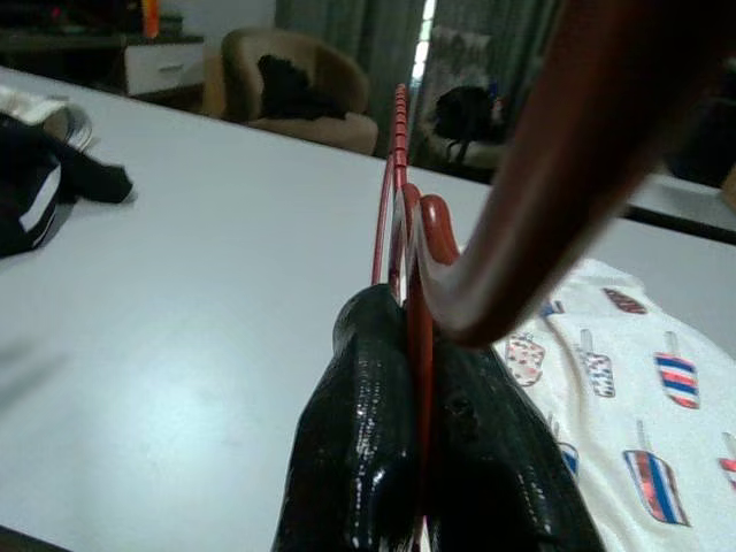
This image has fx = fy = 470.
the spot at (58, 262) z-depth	16.4 inches
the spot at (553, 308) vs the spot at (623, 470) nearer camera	the spot at (623, 470)
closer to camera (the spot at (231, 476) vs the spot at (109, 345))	the spot at (231, 476)
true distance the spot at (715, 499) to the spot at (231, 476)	12.5 inches
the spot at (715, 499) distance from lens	12.3 inches
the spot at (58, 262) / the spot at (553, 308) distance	18.6 inches
